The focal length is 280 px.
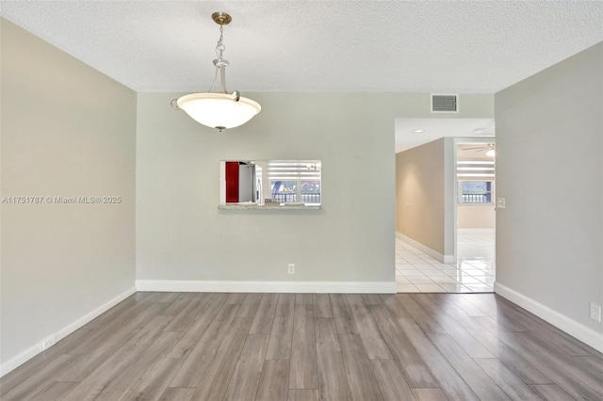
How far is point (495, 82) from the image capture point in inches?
122

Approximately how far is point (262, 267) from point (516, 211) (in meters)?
3.03

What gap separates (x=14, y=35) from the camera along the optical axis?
6.64 feet

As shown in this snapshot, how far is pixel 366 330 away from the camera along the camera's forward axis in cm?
253

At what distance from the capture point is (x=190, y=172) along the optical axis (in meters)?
3.46

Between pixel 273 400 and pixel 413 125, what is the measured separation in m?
3.60

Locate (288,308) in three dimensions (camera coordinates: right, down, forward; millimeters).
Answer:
(-139, 1176, 3018)

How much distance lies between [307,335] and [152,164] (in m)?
2.72

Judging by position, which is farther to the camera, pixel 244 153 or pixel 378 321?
pixel 244 153

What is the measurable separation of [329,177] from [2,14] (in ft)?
9.97

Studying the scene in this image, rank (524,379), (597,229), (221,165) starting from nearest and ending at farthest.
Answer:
(524,379) < (597,229) < (221,165)

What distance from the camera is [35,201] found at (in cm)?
219

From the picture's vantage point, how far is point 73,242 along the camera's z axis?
255cm

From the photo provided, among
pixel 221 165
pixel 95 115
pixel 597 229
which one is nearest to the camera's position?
pixel 597 229

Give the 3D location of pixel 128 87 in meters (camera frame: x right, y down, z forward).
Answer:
(-2.04, -1.34, 3.26)

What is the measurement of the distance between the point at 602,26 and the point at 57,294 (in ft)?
15.8

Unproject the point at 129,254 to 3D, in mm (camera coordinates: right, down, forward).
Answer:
(-2087, 658, 3361)

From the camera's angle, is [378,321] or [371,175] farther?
[371,175]

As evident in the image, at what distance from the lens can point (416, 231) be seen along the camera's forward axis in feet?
20.0

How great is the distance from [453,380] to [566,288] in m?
1.60

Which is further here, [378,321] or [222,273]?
[222,273]

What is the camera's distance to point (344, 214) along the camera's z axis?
3457mm

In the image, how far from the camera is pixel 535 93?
2.86m
